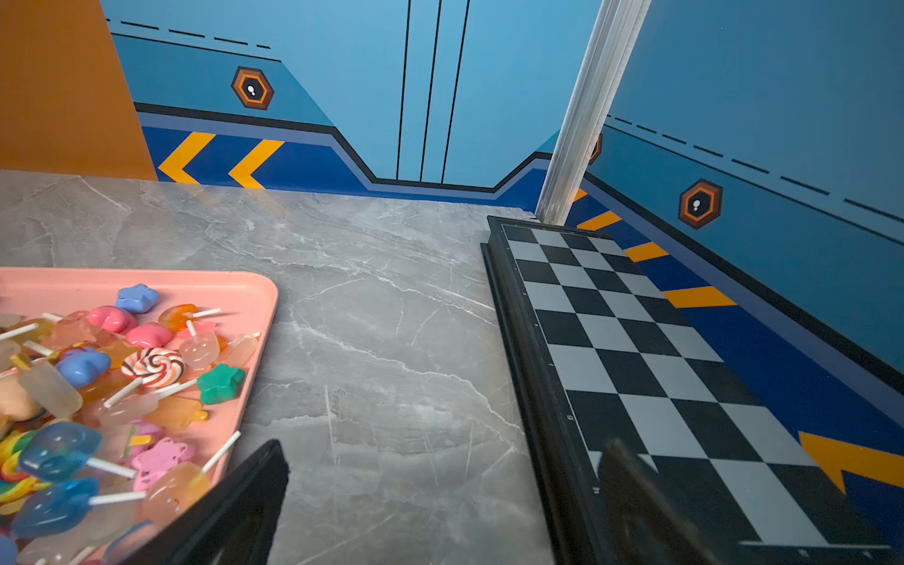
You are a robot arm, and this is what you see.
State the lateral offset of the pink tray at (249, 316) with respect to the gripper tips. [cm]
Answer:
left: 15.1 centimetres
How far ahead of your fingertips is the pink tray, counting only the way the gripper faces? [cm]
Answer:
14.2 centimetres
